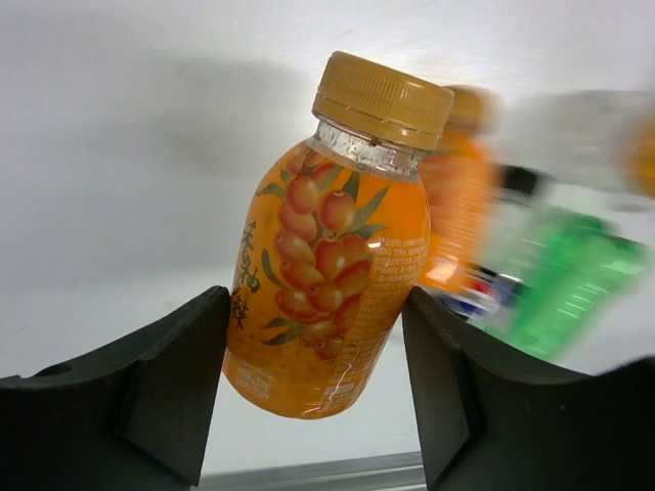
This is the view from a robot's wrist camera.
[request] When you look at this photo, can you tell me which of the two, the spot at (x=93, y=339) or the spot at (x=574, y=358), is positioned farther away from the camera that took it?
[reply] The spot at (x=574, y=358) lies farther out.
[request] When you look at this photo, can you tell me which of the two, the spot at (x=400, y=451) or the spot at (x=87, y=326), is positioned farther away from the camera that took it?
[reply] The spot at (x=400, y=451) lies farther out.
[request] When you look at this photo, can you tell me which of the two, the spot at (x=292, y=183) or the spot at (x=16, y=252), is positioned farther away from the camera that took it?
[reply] The spot at (x=16, y=252) lies farther out.
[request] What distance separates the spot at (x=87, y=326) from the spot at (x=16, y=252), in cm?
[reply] About 6.4 cm.
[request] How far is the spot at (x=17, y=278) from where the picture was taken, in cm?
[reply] 24.8 cm or so.
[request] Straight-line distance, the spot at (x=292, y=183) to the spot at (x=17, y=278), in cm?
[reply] Approximately 23.2 cm.
